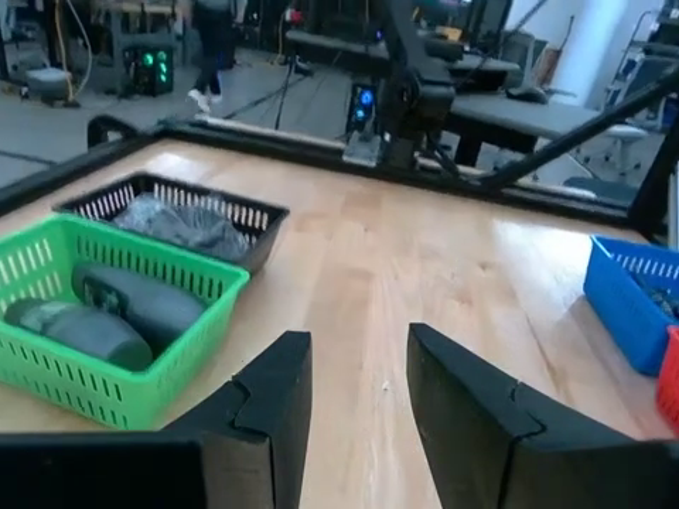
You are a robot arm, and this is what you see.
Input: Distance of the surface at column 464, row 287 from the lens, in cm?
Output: around 43.7cm
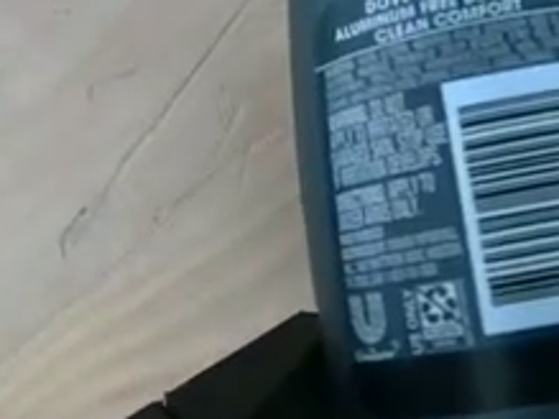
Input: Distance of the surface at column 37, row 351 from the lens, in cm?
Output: around 14.5cm
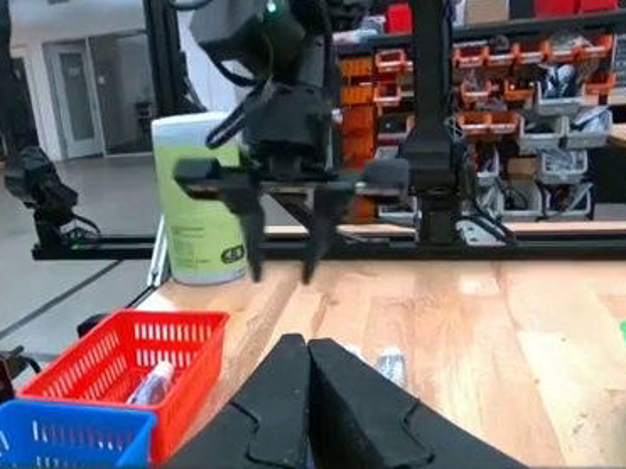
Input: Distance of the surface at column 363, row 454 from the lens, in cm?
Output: around 6.5cm
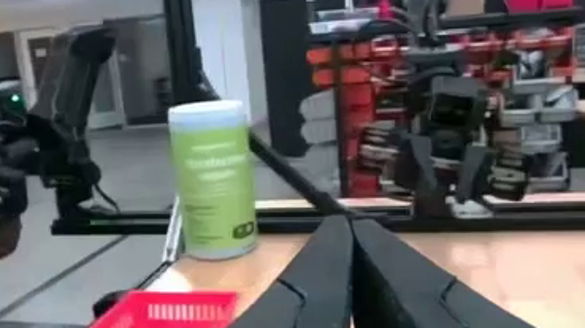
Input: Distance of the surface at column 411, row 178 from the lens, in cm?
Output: around 53.1cm
